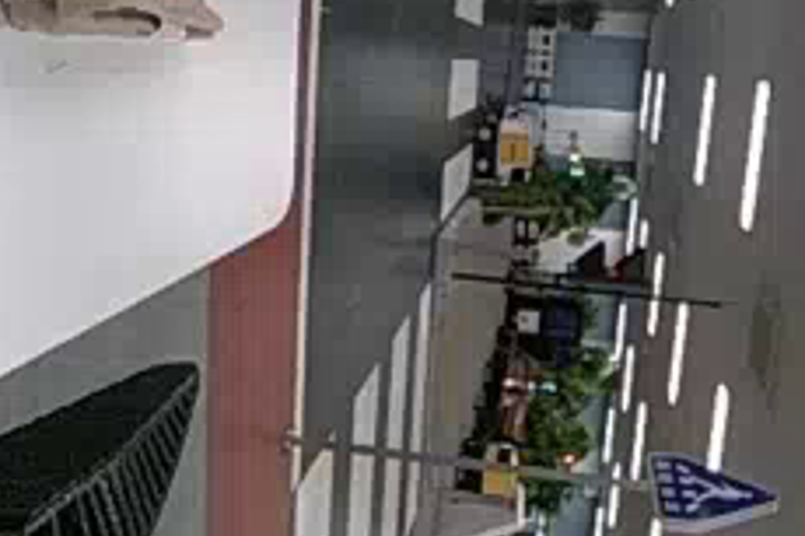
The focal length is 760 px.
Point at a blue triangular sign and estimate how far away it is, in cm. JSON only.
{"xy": [705, 499], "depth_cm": 293.7}
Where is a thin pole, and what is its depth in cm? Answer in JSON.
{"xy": [586, 478], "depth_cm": 310.1}
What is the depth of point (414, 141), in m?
5.484
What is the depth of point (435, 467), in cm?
728.7
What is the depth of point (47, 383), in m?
1.683
